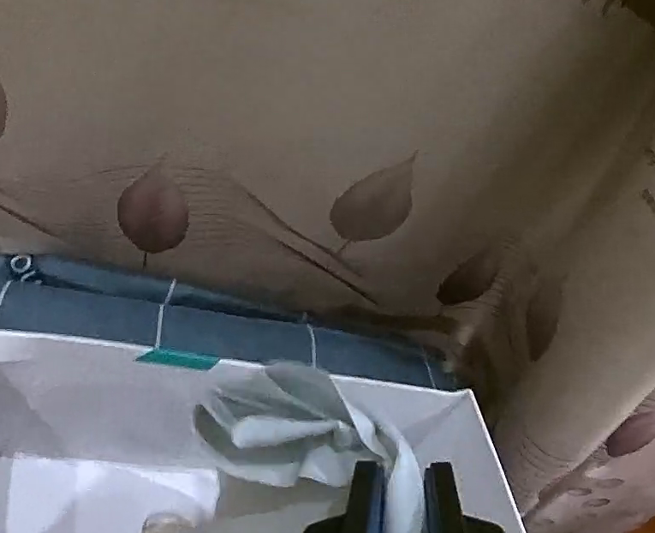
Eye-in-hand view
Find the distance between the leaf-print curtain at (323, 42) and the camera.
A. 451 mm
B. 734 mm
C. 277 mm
C.
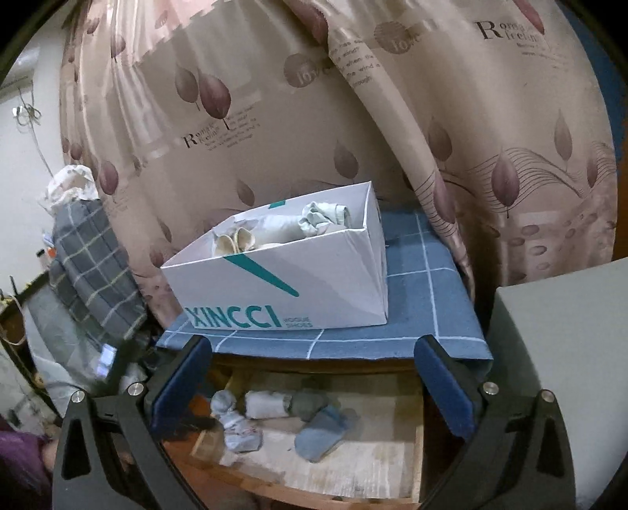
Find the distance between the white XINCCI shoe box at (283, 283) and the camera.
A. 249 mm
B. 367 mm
A.
